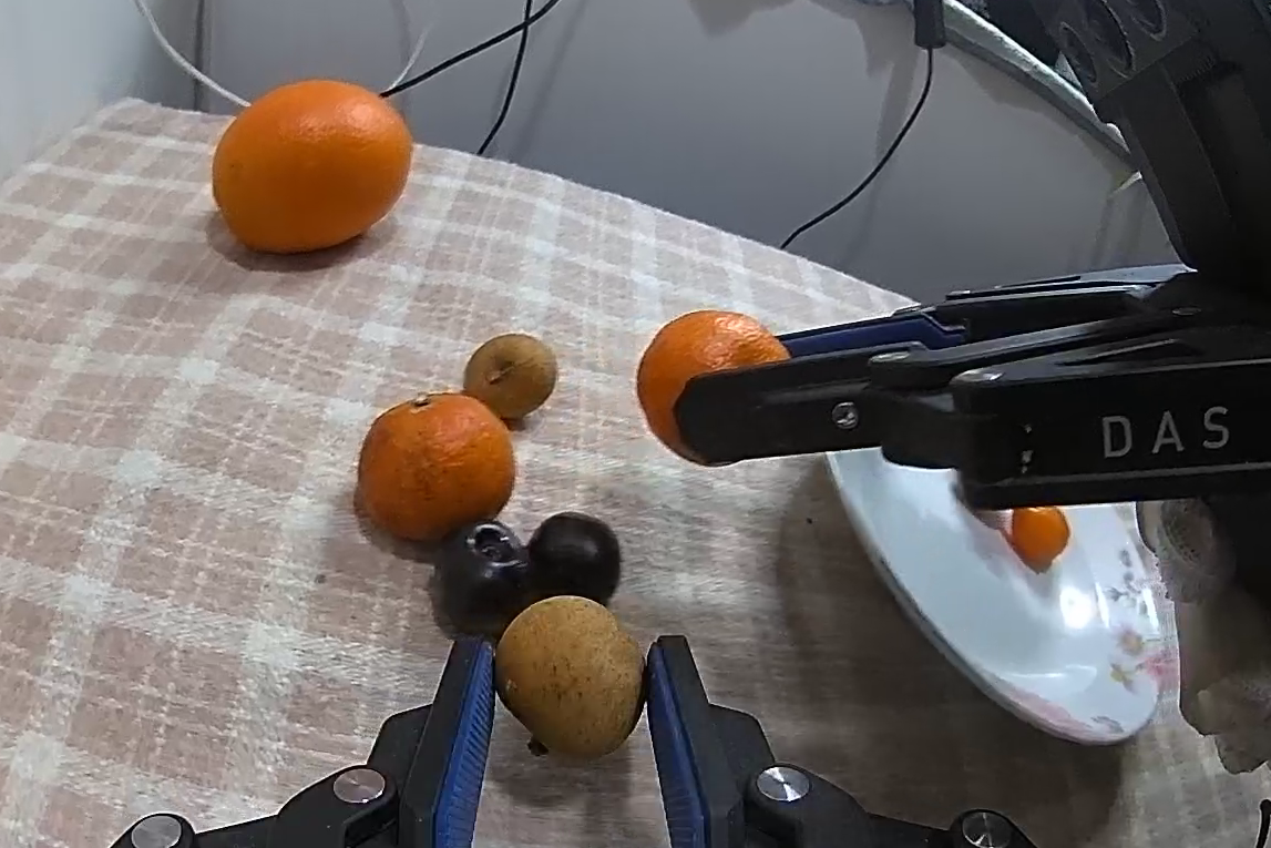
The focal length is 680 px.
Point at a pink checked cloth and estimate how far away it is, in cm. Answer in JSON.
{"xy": [113, 592], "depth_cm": 13.1}
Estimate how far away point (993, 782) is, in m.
0.166
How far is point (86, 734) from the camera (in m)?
0.109
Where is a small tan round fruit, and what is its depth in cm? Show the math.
Position in the image: (569, 662)
Edge pixels: (518, 614), (627, 738)
Span in pixels = √((627 − 518)² + (738 − 614)²) = 165 px
True span ≈ 3.0 cm
Distance from the camera = focal length × true span / span in pixels = 680 × 3.0 / 165 = 12.4 cm
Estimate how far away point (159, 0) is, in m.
0.292
